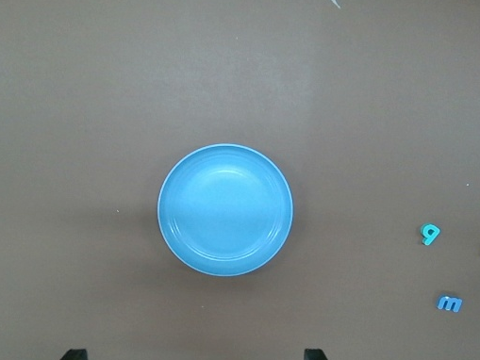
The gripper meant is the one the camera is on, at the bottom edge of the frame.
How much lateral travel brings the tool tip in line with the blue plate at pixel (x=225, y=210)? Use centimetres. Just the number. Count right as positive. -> 1.9
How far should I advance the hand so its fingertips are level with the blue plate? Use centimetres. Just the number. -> 39.5
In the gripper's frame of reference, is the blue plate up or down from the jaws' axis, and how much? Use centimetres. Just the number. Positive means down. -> -4.0
